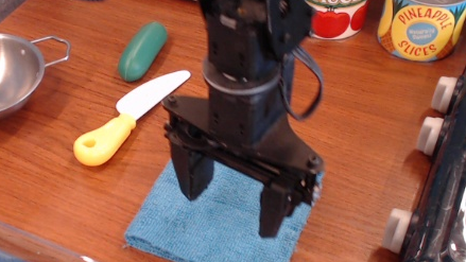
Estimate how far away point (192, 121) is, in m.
0.364
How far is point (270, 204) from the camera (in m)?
0.358
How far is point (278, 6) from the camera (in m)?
0.283
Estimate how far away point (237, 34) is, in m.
0.300
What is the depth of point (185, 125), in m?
0.378
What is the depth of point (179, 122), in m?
0.380
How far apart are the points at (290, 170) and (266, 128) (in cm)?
2.6
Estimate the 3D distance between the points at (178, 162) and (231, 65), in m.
0.092
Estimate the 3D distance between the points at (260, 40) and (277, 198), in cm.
9.4
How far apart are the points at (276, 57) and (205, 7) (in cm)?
4.2
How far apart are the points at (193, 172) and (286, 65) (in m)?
0.093
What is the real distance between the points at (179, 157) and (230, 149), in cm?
4.3
